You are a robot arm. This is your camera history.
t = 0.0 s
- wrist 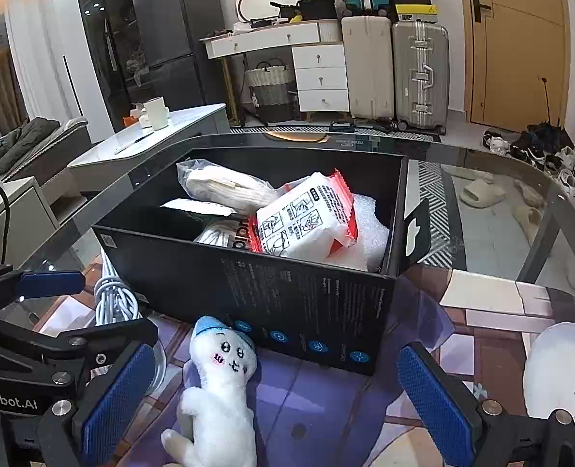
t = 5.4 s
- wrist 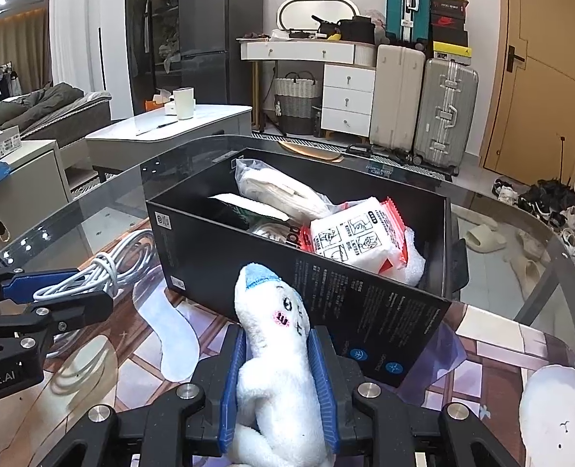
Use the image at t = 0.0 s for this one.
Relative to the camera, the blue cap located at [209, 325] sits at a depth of 0.14 m.
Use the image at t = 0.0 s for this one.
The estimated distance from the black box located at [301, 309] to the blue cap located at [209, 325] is 0.05 m.
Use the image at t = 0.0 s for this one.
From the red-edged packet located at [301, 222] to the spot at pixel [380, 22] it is 1.82 m.
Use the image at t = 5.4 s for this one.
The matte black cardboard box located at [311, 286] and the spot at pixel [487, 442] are 0.10 m apart.
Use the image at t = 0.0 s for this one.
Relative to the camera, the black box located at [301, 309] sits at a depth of 0.13 m.
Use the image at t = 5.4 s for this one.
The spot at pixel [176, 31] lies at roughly 2.03 m from the camera.
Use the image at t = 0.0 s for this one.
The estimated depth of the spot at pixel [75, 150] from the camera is 1.48 m.
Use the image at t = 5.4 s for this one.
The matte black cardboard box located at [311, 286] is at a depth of 0.14 m.
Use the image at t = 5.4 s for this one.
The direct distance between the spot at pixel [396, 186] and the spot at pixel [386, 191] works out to 0.01 m.
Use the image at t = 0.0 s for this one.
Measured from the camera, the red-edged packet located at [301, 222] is 0.16 m away.
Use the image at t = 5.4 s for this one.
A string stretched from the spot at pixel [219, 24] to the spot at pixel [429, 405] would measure 2.41 m.
